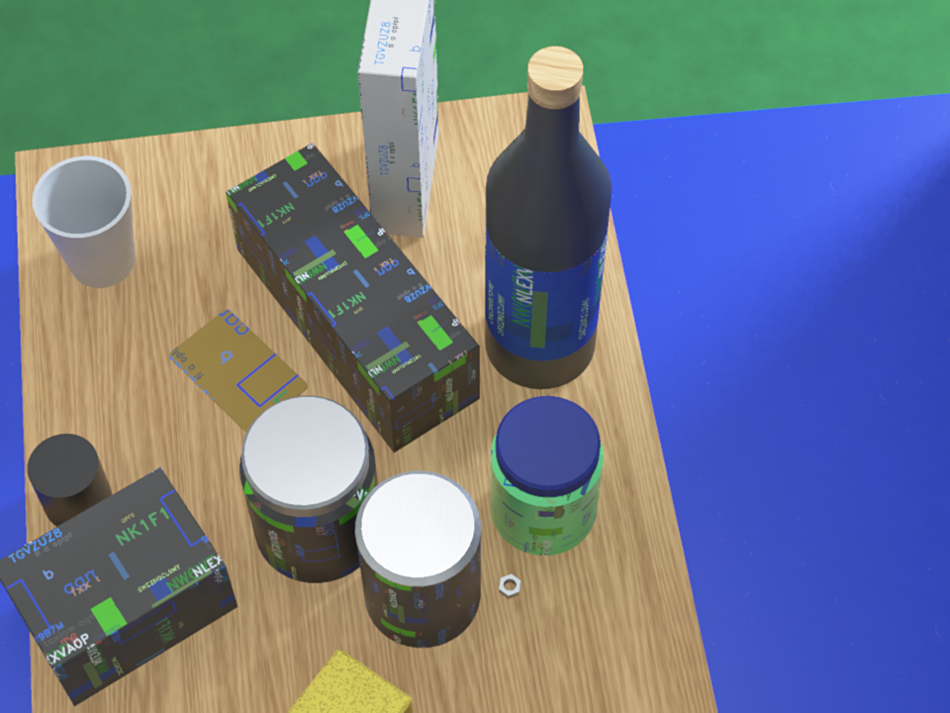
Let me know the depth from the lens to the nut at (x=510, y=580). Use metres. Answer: About 1.21 m.
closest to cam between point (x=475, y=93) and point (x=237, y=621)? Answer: point (x=237, y=621)
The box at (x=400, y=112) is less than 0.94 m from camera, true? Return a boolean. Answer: False
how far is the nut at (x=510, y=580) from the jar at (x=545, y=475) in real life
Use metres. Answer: ~0.10 m
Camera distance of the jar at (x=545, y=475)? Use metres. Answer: Somewhere near 1.14 m.
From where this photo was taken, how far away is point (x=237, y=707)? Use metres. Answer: The depth is 1.18 m.
